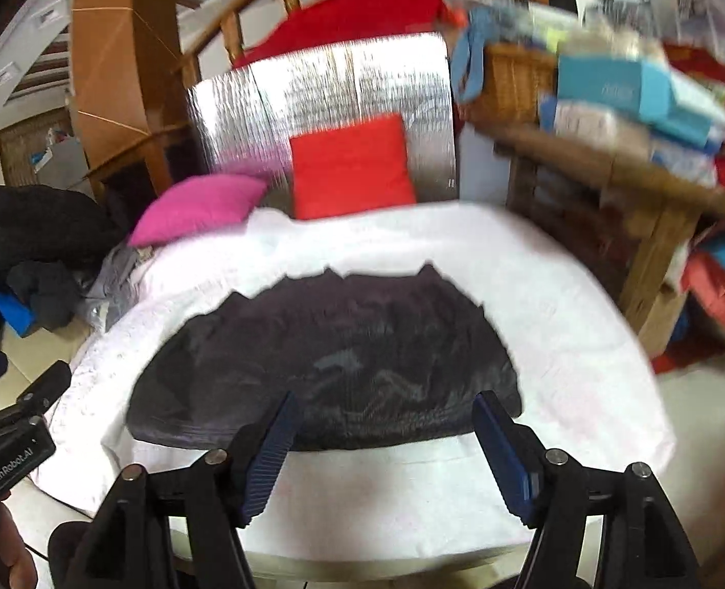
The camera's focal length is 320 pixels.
Input: How far into the scene is the spot at pixel column 529, row 509, counting from the camera, in cm? Number only.
Output: 6.0
Input: Find the distance between the spot at pixel column 548, row 270 and the camera. Answer in cm. Number only.
Output: 54.6
Input: What's the camera's distance to the spot at pixel column 181, row 112, in cm? Number only.
Output: 100.6
Input: Depth to the spot at pixel column 547, row 421, please. Answer in cm. Number only.
Output: 31.7
Input: Looking at this photo, what's the depth of the spot at pixel column 163, row 437, in cm? Number only.
Output: 34.5
Input: Work out how far the spot at pixel column 547, row 421 is from the spot at pixel column 163, row 437. Answer in cm. Number only.
Output: 51.7
